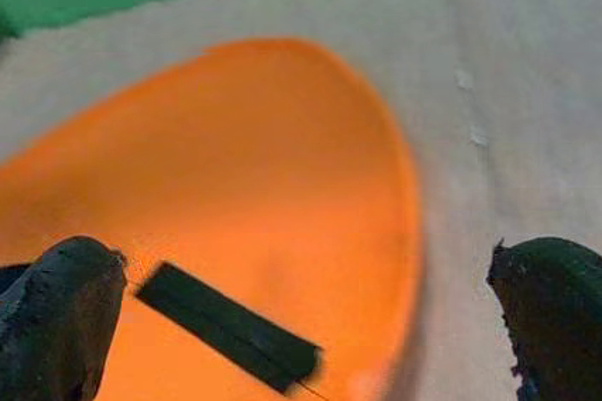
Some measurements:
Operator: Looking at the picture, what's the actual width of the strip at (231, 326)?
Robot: 1.7 cm.
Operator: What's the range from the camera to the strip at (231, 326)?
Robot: 19.6 cm.
